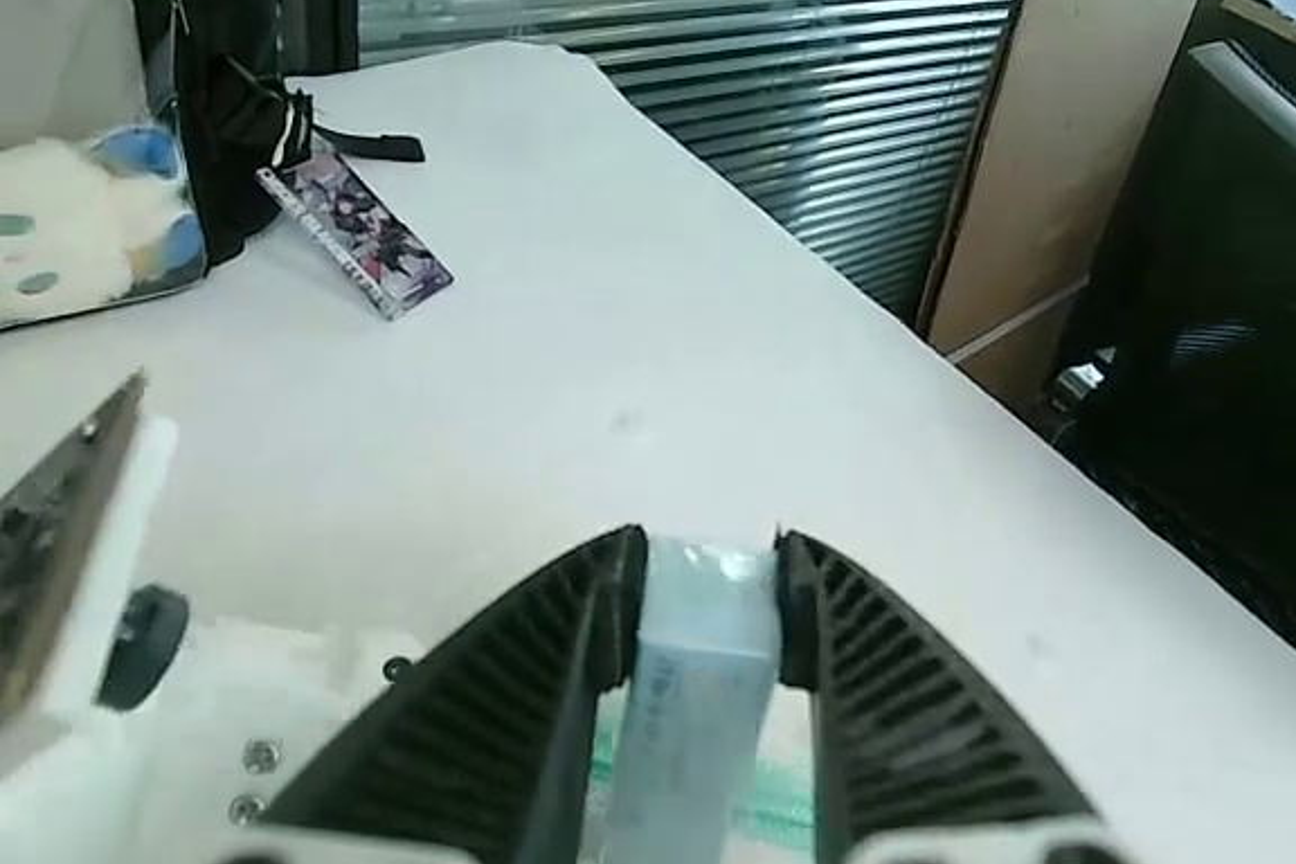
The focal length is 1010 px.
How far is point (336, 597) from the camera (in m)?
0.403
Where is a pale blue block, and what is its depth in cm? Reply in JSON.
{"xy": [687, 700], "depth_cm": 13.0}
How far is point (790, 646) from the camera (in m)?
0.126
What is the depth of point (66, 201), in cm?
43.4
